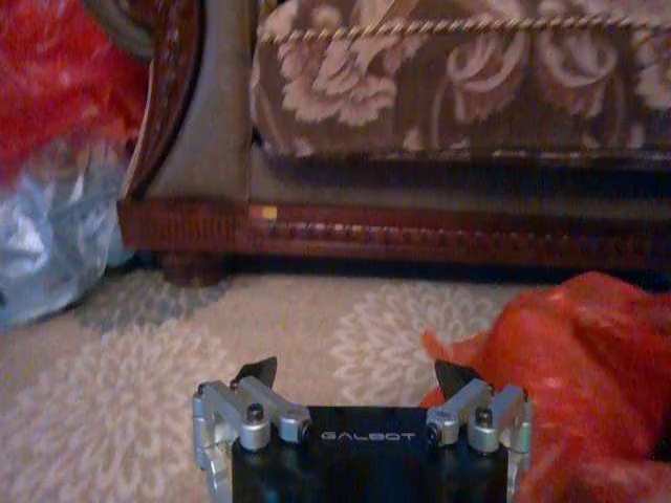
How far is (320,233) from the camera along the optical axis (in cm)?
72.7

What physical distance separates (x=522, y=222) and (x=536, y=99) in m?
0.225

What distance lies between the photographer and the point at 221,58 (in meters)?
0.618

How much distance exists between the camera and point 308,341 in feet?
2.173

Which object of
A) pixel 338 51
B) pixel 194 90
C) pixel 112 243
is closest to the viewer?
pixel 338 51

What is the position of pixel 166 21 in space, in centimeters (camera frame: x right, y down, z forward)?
(-30.4, -30.7, 59.2)

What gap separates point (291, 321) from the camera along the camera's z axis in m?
0.706

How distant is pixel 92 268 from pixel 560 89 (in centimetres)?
92.4

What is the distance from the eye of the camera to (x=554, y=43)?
1.872ft

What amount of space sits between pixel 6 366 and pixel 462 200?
866mm

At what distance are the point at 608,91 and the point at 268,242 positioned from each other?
659mm

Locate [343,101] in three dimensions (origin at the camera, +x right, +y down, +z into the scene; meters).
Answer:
(0.005, -0.195, 0.574)

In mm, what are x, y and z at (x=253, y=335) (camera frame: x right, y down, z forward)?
(-169, 117, 665)

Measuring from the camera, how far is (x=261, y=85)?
57.9 cm

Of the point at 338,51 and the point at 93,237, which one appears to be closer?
the point at 338,51

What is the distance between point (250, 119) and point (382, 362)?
0.425 m

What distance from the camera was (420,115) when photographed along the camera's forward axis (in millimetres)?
584

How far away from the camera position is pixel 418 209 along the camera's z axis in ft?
2.395

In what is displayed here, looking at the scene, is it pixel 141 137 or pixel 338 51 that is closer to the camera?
pixel 338 51

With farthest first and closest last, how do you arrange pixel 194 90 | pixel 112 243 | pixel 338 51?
pixel 112 243 > pixel 194 90 > pixel 338 51

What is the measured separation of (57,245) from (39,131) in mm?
172

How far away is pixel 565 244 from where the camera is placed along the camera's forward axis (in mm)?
753
